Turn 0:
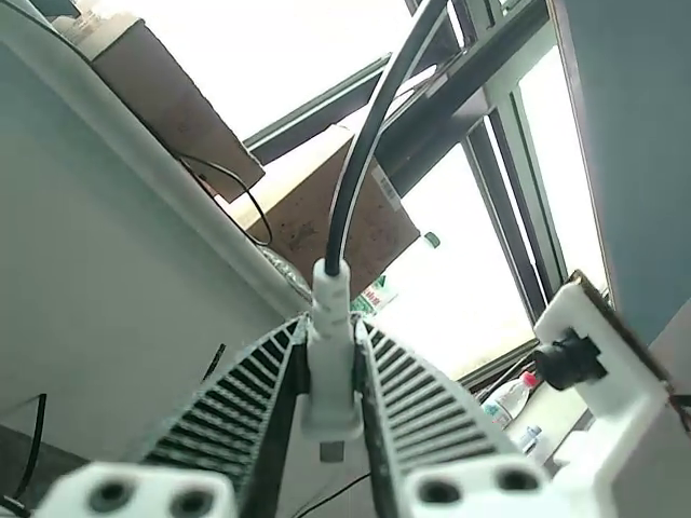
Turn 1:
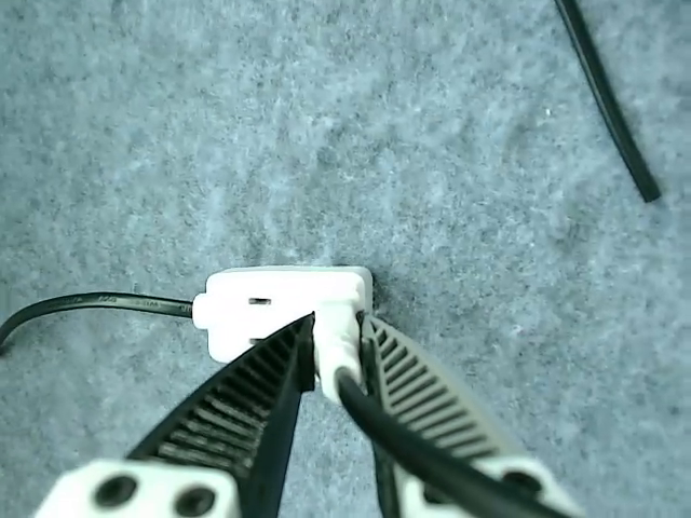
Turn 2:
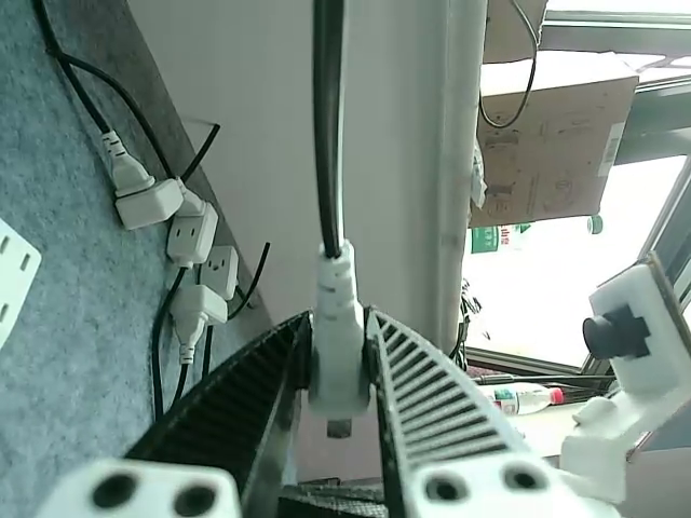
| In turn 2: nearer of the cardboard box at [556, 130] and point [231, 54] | point [231, 54] |
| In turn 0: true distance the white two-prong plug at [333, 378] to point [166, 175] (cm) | 31.5 |
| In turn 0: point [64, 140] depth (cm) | 35.7 |
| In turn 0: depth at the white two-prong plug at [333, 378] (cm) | 12.3 |
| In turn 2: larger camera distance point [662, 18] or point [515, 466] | point [662, 18] |
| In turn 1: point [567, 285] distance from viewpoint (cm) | 13.2 |
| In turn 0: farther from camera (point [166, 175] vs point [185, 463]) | point [166, 175] |
